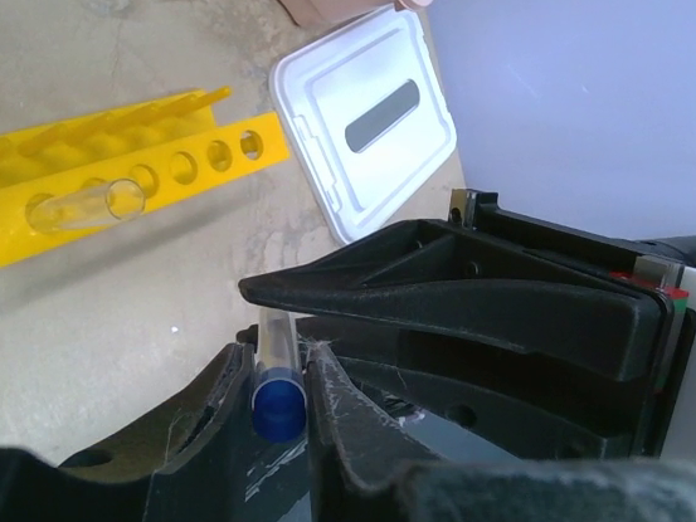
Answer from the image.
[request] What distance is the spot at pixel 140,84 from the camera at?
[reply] In this image, the depth of the spot at pixel 140,84 is roughly 424 mm.
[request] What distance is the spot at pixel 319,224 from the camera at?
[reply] In this image, the depth of the spot at pixel 319,224 is roughly 578 mm.
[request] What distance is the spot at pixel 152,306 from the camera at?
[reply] In this image, the depth of the spot at pixel 152,306 is roughly 428 mm.
